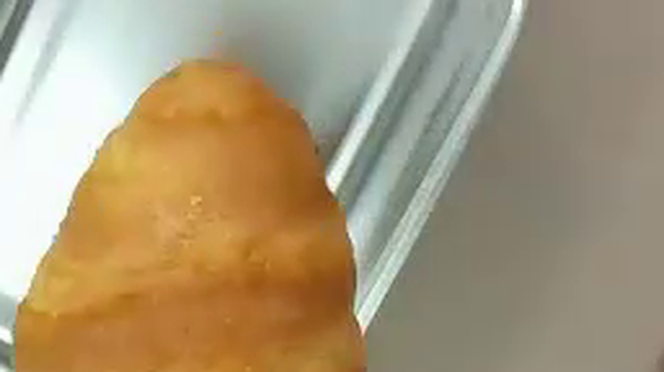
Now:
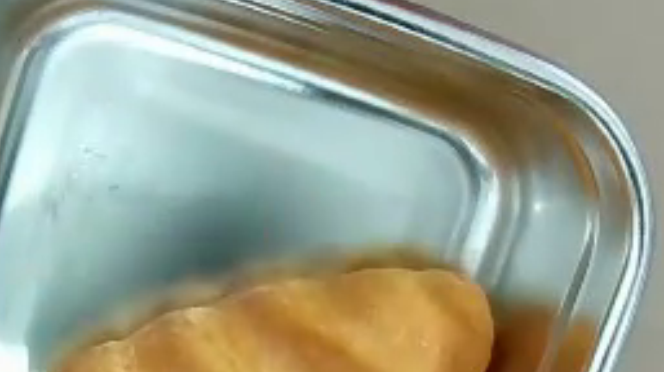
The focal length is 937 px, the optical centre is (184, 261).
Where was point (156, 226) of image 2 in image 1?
out of view
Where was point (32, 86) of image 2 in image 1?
out of view
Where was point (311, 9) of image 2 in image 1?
out of view
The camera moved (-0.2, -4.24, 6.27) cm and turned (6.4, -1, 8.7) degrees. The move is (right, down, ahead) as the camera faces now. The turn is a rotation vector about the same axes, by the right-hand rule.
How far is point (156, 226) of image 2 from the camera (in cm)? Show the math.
In image 1: out of view, so can't triangulate
Estimated depth ≈ 19.4 cm
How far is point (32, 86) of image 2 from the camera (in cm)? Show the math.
In image 1: out of view, so can't triangulate
Estimated depth ≈ 18.6 cm
